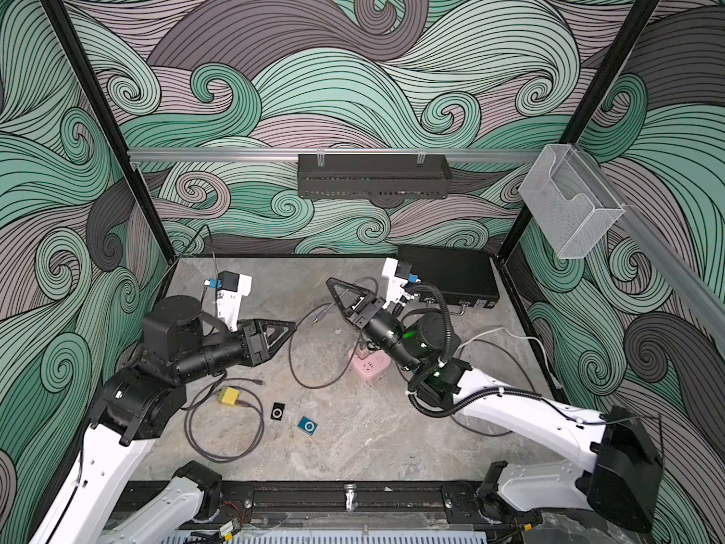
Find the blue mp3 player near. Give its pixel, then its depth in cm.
(307, 425), 85.2 cm
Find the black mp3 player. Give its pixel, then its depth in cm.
(277, 412), 87.3 cm
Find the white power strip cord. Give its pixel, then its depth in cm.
(490, 331), 96.8 cm
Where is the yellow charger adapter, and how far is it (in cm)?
(226, 394), 89.4 cm
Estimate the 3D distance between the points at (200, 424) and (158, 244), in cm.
64.2
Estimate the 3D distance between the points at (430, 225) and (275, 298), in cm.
58.1
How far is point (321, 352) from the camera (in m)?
0.995
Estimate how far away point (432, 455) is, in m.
0.815
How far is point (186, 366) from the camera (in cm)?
46.9
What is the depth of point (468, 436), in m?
0.845
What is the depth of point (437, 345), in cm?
49.8
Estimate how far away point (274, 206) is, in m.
1.137
